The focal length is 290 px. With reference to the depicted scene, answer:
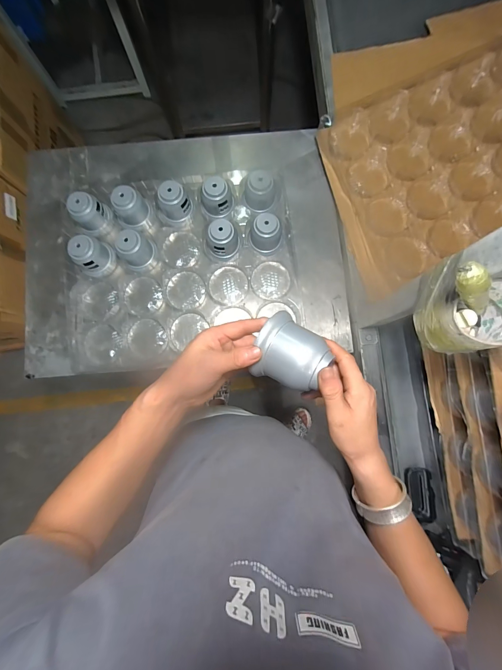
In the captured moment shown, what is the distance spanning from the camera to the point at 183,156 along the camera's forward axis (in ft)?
2.563

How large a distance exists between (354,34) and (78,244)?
99.6cm

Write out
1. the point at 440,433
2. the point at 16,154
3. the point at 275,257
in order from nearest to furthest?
the point at 440,433
the point at 275,257
the point at 16,154

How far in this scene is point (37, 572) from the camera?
247 mm

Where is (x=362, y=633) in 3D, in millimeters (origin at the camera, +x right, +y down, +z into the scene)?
(76, 204, 199)

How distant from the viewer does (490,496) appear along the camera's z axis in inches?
18.29

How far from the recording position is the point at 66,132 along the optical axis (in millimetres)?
1417

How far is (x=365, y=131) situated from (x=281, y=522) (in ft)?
2.840

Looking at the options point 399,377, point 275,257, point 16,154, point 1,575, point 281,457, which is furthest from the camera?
point 16,154

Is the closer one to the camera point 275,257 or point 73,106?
point 275,257

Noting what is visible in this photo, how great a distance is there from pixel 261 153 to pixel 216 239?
0.328 meters

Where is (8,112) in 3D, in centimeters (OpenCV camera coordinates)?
(-89.1, -81.8, 106.9)

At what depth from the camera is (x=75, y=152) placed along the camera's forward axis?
789 millimetres

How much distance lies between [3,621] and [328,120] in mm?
954

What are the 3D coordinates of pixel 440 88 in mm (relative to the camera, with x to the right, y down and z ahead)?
(477, -620, 733)

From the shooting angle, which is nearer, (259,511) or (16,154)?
(259,511)

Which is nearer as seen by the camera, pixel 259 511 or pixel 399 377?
pixel 259 511

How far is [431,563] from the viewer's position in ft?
1.088

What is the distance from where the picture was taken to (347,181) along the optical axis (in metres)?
0.726

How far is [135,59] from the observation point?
1.507 m

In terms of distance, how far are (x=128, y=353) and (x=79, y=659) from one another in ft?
2.008

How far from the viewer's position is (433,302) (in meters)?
0.360

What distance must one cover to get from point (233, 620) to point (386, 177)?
85.2 cm
